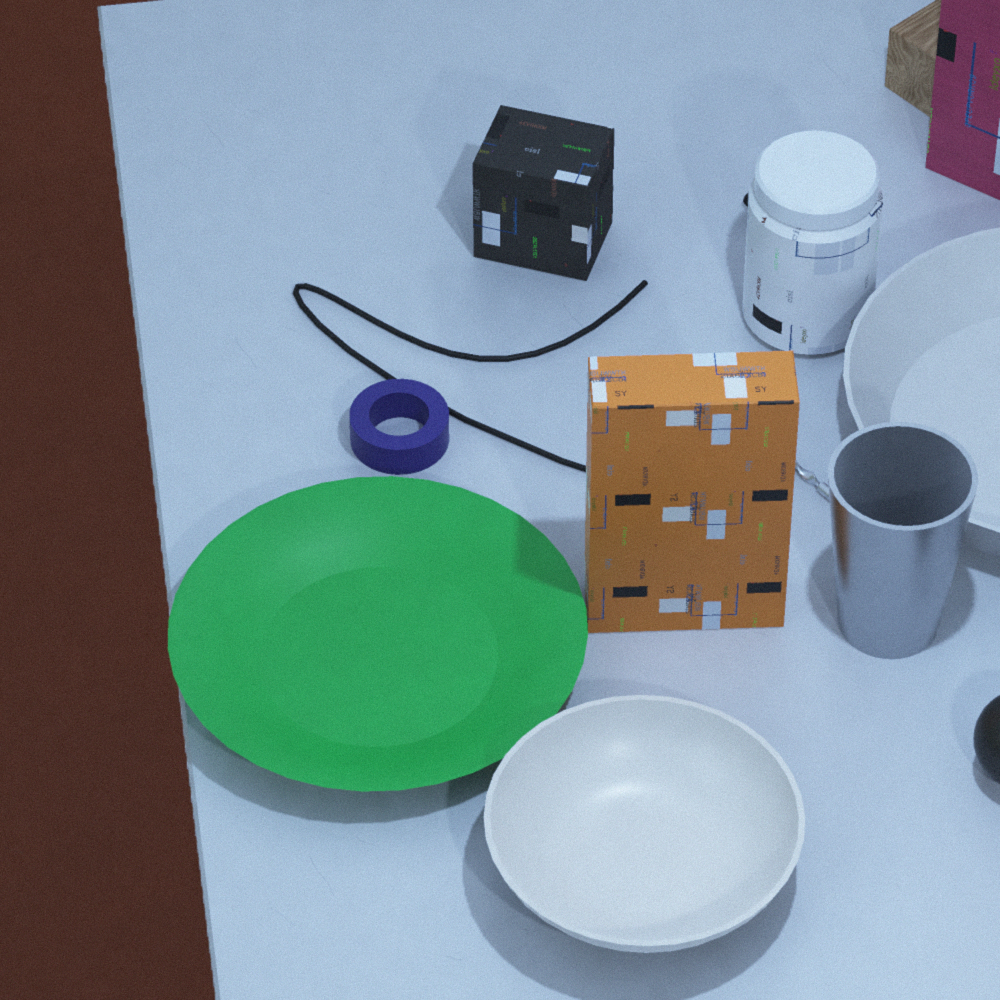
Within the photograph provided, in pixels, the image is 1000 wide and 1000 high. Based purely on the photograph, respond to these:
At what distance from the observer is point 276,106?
235.3 cm

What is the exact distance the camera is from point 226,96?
2.359 metres

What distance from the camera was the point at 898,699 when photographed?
2.042 metres

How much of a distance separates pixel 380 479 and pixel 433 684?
12.8 cm

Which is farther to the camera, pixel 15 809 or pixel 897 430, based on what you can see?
pixel 15 809

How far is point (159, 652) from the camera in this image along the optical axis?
2984mm

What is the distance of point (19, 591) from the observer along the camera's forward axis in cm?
302.6

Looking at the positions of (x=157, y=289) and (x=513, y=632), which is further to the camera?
(x=157, y=289)

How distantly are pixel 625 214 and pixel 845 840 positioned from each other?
1.506ft

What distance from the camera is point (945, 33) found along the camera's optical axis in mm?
2238

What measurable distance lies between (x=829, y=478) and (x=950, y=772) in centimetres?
15.8

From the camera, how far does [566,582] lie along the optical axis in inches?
81.34

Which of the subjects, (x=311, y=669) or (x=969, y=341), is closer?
(x=311, y=669)

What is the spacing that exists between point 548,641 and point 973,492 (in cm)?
22.8

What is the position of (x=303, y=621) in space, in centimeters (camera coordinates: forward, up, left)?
(207.4, -6.2, 10.0)

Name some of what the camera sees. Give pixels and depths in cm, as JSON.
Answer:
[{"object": "box", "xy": [689, 490], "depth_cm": 199.8}, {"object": "plate", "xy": [377, 633], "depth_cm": 206.8}]

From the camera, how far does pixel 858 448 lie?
2.024 m

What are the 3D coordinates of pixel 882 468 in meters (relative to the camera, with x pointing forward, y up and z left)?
(2.040, 0.016, -0.192)
